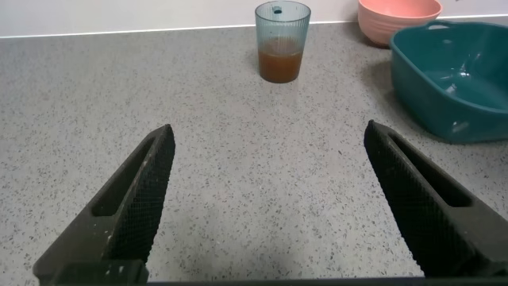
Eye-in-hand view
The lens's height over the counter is 9.9 inches.
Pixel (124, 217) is 7.3 inches above the counter.
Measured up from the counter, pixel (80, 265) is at 7.5 inches.
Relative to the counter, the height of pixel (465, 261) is 7.2 inches.
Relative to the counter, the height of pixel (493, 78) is 0.9 inches.
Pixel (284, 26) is 4.0 inches above the counter.
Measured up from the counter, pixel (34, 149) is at 0.0 inches.
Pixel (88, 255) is 7.4 inches above the counter.
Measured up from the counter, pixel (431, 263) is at 6.7 inches.
